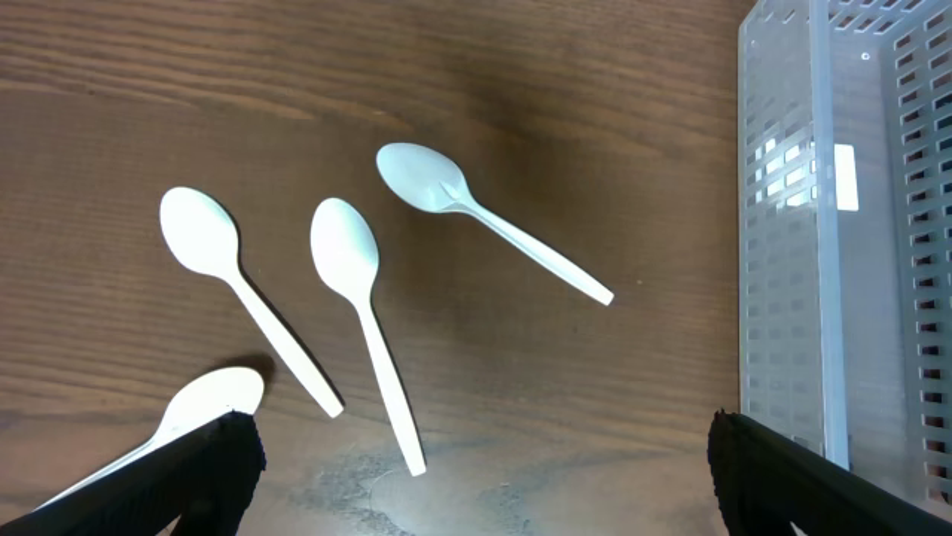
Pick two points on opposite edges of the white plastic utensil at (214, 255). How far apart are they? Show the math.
Actual size ≈ 13.7 cm
Edges: (170, 189), (296, 377)
Size in the image = √((296 - 170)² + (377 - 189)²) = 226 px
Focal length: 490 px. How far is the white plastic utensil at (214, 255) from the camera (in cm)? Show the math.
Depth = focal length × actual size / size in the image = 490 × 13.7 / 226 = 29.7 cm
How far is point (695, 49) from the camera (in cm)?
32.6
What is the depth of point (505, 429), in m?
0.28
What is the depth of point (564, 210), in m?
0.30
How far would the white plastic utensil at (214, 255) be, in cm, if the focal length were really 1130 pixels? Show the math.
Depth = focal length × actual size / size in the image = 1130 × 13.7 / 226 = 68.5 cm
